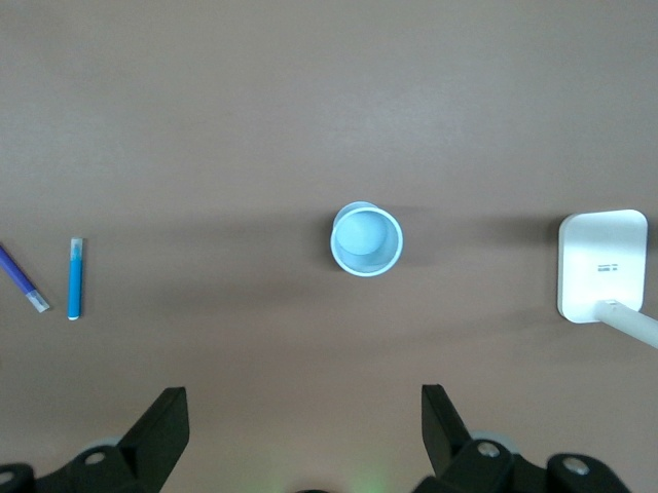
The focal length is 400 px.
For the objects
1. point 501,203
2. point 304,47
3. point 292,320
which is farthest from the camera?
point 292,320

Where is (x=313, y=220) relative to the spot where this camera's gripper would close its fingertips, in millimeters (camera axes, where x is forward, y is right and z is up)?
(432, -17, 101)

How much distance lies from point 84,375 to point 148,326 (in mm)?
147

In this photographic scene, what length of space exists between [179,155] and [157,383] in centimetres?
37.4

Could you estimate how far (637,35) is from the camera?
1.760 ft

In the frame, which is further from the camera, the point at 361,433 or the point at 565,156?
the point at 361,433

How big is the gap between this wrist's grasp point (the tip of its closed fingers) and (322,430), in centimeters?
56.3

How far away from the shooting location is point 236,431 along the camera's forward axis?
26.46 inches

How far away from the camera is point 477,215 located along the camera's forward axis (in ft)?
1.94

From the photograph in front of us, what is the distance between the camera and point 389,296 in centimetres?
61.8

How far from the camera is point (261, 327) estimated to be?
2.074 feet

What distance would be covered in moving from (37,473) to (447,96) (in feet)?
3.03

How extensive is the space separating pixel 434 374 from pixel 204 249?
41.7 cm

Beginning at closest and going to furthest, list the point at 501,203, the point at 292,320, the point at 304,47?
the point at 304,47
the point at 501,203
the point at 292,320

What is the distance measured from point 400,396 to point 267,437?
0.23 metres

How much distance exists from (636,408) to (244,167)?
741 millimetres

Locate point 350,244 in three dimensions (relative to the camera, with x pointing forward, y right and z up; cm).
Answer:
(59.8, 2.8, 0.5)

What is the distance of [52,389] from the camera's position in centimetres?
66.2

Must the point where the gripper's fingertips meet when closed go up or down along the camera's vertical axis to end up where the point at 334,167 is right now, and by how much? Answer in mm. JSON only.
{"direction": "up", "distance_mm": 177}

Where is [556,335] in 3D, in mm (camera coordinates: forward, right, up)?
(627, 358, -139)

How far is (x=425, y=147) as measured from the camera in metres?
0.57

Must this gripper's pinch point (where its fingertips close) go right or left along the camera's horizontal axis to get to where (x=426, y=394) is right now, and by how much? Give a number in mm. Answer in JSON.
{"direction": "right", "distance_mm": 44}

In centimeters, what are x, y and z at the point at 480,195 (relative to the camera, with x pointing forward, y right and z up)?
(58.4, 21.9, 7.7)

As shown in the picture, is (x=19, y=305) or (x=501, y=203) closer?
(x=501, y=203)

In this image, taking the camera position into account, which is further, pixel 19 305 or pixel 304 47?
pixel 19 305

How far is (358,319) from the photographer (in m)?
0.63

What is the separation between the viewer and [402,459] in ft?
2.23
